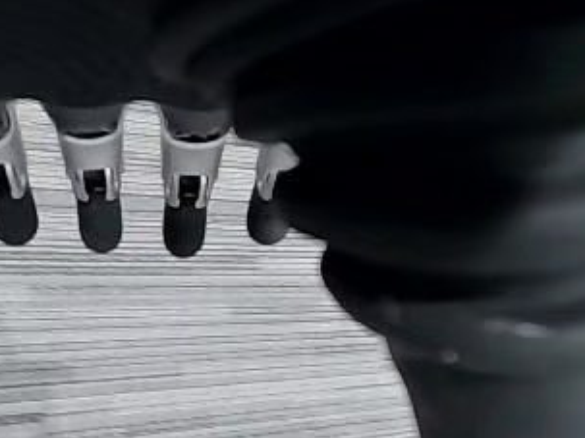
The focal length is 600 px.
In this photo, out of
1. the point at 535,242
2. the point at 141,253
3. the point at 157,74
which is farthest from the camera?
the point at 141,253

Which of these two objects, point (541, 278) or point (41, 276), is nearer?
point (541, 278)

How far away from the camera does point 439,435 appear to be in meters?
0.067

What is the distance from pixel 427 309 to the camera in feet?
0.193

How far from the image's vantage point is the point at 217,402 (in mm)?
670

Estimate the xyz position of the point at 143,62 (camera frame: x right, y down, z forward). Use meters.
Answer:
(-0.019, -0.020, 0.079)

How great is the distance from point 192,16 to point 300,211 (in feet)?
0.082

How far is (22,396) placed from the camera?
0.547 m

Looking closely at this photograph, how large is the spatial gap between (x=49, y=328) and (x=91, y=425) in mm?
110

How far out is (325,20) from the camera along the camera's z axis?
0.187 ft

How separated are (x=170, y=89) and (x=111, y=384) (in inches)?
22.54

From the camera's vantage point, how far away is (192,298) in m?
0.676

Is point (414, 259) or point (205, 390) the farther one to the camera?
point (205, 390)

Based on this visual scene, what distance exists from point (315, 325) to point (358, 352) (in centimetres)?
8.0

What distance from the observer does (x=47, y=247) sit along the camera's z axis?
1.932 ft

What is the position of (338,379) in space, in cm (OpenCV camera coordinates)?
(6.0, 20.9, 78.5)

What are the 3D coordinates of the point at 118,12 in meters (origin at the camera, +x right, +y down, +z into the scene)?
(-0.019, -0.023, 0.069)

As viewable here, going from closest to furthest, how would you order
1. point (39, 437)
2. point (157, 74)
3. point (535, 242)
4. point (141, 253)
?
point (535, 242)
point (157, 74)
point (39, 437)
point (141, 253)

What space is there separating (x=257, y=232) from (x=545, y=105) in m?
0.120

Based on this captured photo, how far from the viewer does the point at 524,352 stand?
0.057 m

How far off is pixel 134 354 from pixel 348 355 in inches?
11.96

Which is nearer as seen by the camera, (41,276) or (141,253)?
(41,276)

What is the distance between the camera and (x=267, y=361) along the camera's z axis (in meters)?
0.723
